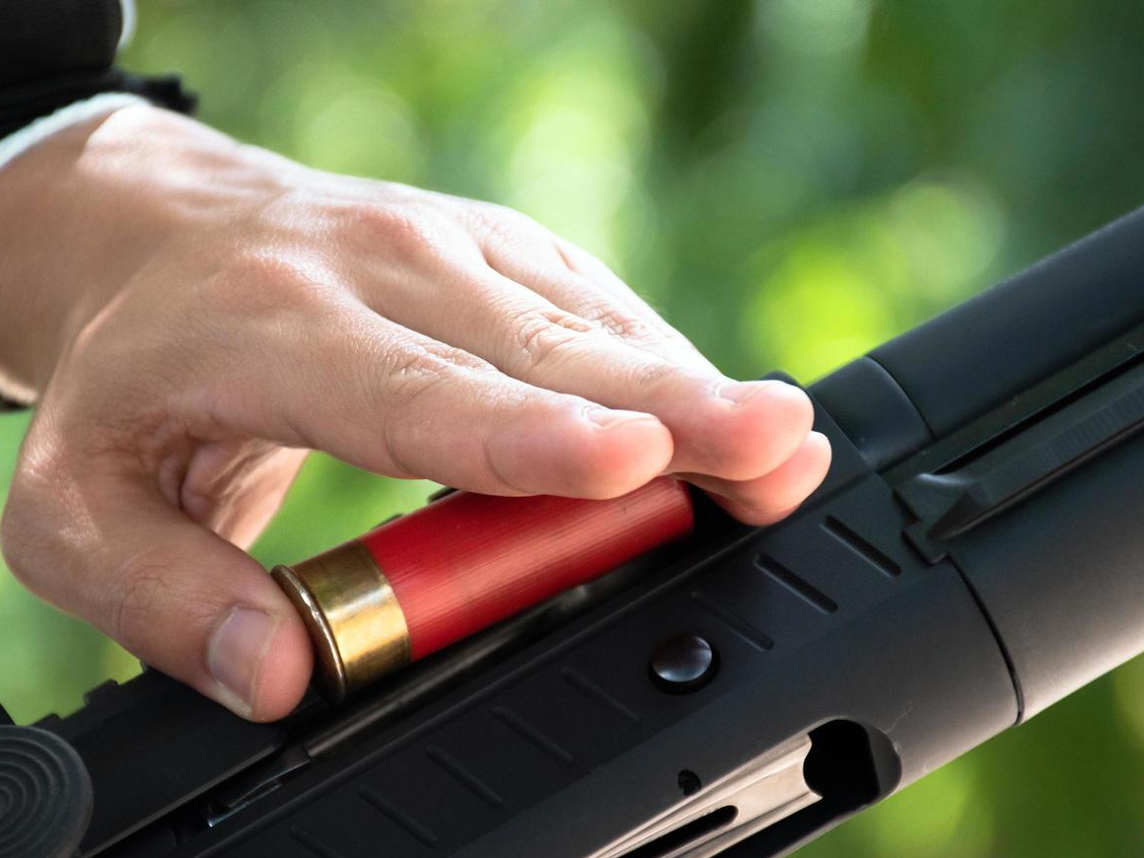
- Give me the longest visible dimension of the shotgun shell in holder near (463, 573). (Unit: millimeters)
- 62 millimeters
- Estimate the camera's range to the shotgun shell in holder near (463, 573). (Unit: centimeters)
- 33.1 centimeters
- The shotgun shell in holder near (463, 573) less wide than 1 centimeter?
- No
